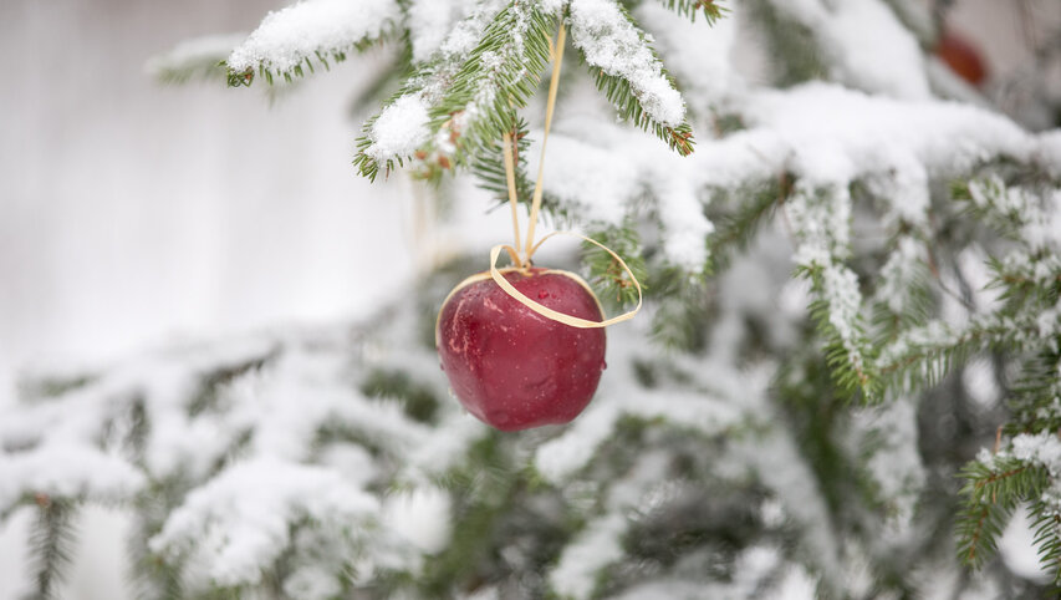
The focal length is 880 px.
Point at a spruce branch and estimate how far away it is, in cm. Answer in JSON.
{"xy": [843, 329], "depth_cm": 42.4}
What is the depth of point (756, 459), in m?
0.580
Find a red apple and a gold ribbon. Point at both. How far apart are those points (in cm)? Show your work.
Red apple: pixel (521, 349), depth ≈ 38.7 cm
Gold ribbon: pixel (532, 222), depth ≈ 41.3 cm
Offset across the image ≈ 5.8 cm
Depth offset = 41.3 - 38.7 = 2.6 cm
Total distance = √(offset across the image² + depth offset²) = √(5.8² + 2.6²) = 6.4 cm
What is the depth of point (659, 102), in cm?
33.4
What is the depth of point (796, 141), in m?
0.483
